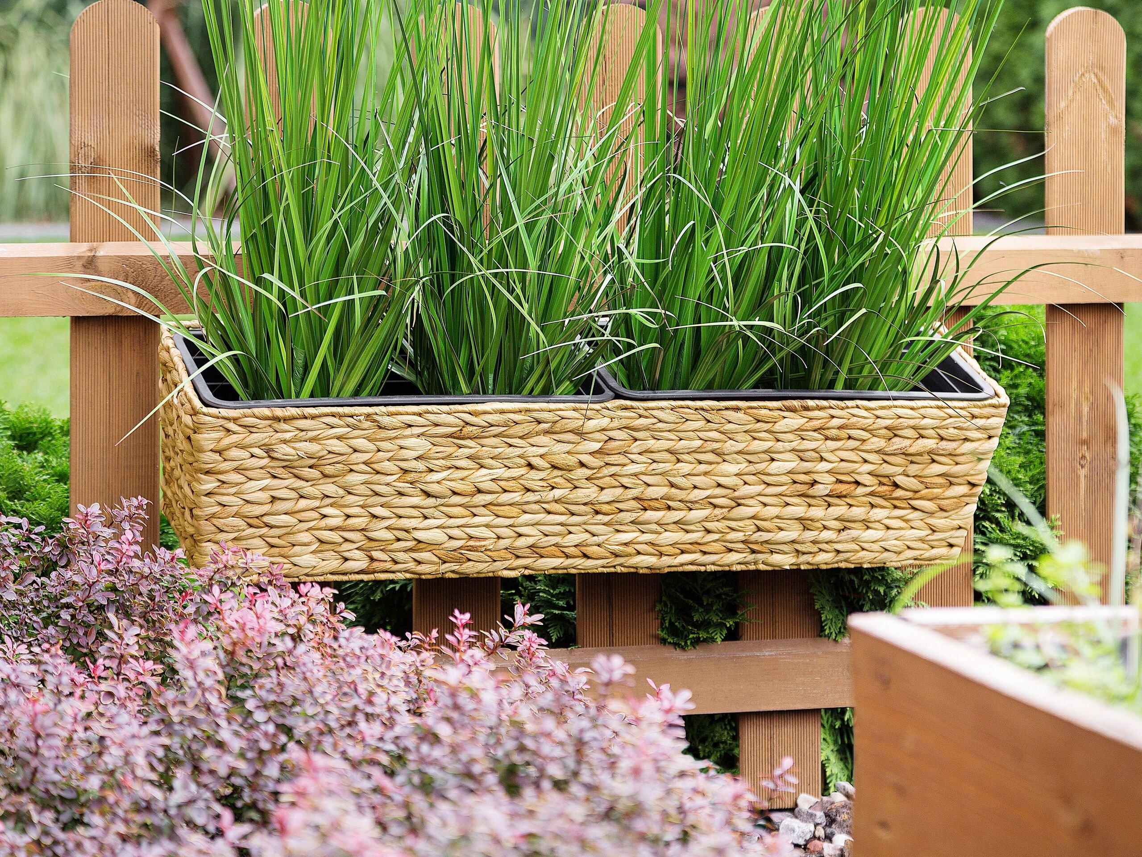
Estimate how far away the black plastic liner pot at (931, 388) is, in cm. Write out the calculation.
Endpoints: (595, 378), (975, 375)
Physical size ≈ 35.7 cm
Size in the image = √((975 - 595)² + (378 - 375)²) = 380 px
Focal length ≈ 3500 px
Distance = focal length · physical size / size in the image = 3500 · 35.7 / 380 = 328.8 cm
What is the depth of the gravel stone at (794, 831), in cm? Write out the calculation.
Endpoints: (779, 825), (813, 836)
Physical size ≈ 3.5 cm
Size in the image = √((813 - 779)² + (836 - 825)²) = 36 px
Distance = focal length · physical size / size in the image = 3500 · 3.5 / 36 = 340.3 cm
